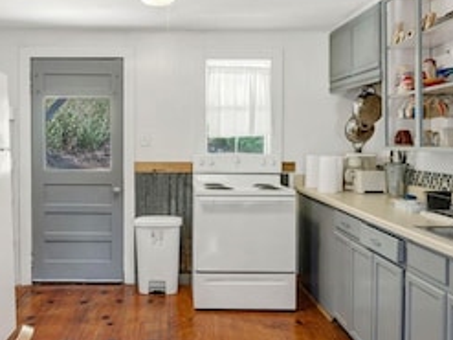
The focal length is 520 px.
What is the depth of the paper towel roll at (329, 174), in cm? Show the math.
Edge pixels: (330, 155), (330, 194)
Actual size ≈ 29.3 cm
Apparent size = 194 - 155 = 39 px
Distance = focal length * actual size / apparent size = 520 * 29.3 / 39 = 390.7 cm
